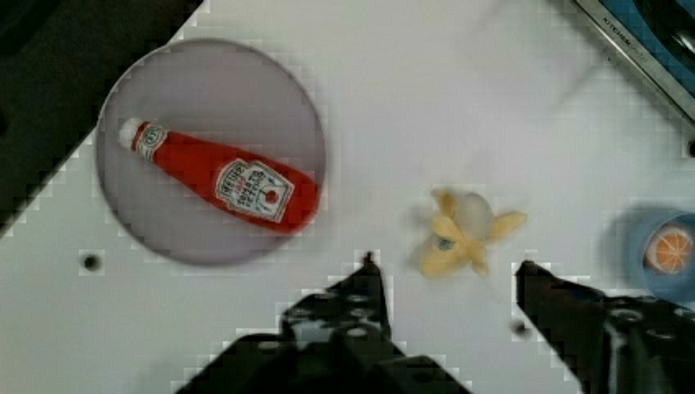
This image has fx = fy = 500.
Query: Can you see the round plate? Answer yes or no.
Result: Yes.
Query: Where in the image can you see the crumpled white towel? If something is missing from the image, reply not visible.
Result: not visible
Query: The spot at pixel x=453, y=186 — depth in centimetres?
Result: 57.6 cm.
